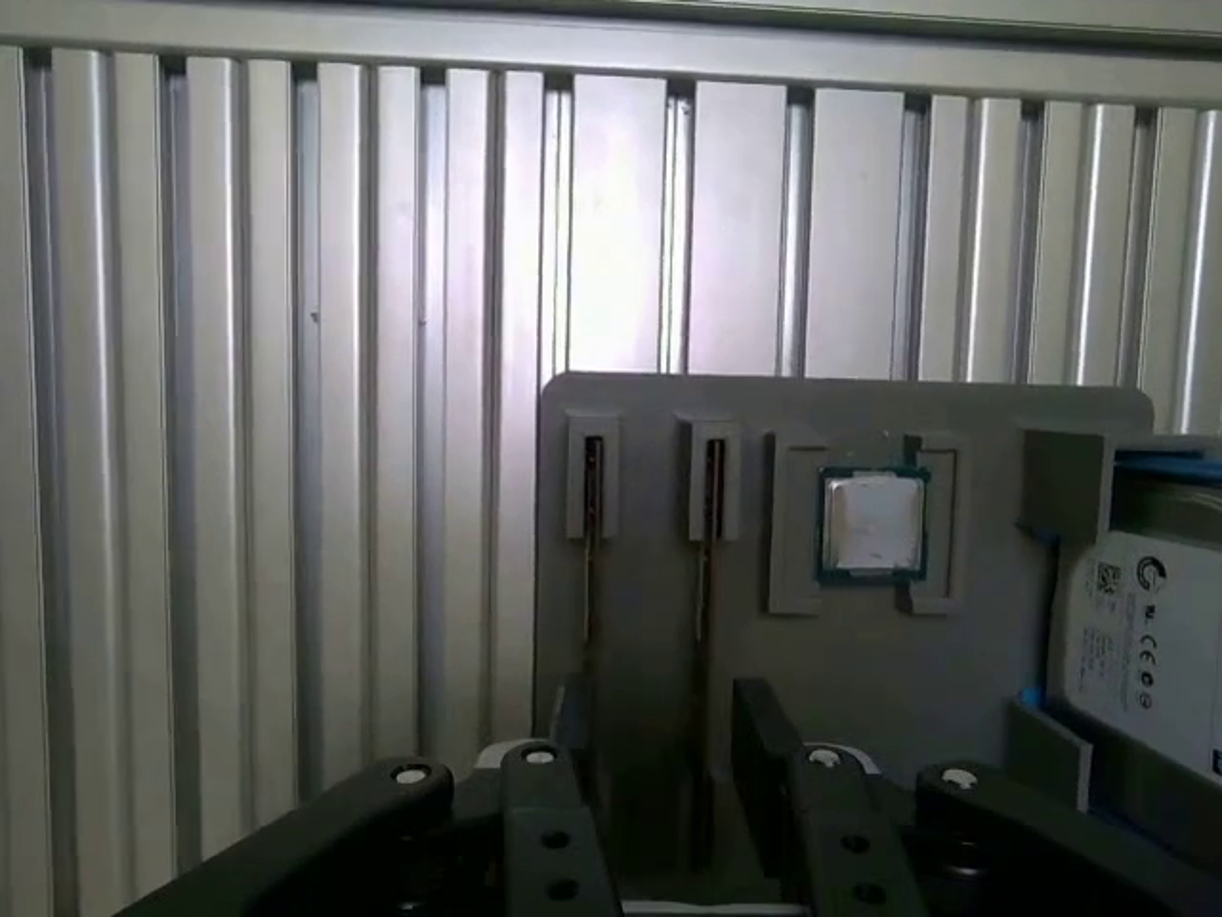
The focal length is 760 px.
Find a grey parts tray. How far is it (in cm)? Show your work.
Location: (902, 673)
Endpoints: (536, 613), (1044, 628)
Apparent span = sqrt((1044 - 536)^2 + (628 - 613)^2) = 508 px
Physical span: about 17.1 cm
Depth = focal length * physical span / apparent span = 760 * 17.1 / 508 = 25.6 cm
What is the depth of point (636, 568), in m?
0.242
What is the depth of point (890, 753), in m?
0.253
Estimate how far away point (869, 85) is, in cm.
24.3
